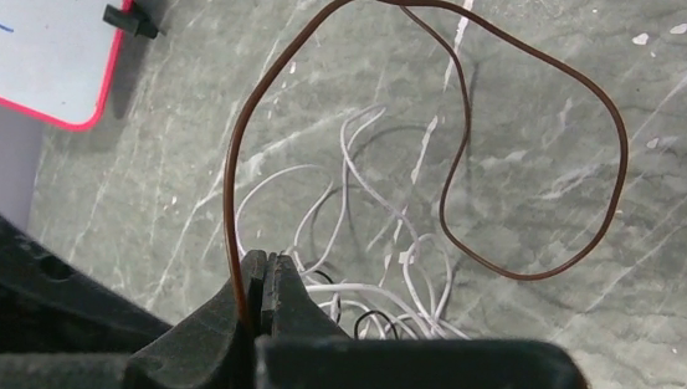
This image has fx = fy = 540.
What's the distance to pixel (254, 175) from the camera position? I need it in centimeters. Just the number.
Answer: 32.4
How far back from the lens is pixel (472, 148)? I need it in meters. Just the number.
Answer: 0.229
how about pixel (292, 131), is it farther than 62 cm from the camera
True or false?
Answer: False
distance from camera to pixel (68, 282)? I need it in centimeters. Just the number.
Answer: 15.2
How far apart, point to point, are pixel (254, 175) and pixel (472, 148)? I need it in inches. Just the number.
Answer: 5.7
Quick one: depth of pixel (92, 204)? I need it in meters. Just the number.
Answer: 0.484
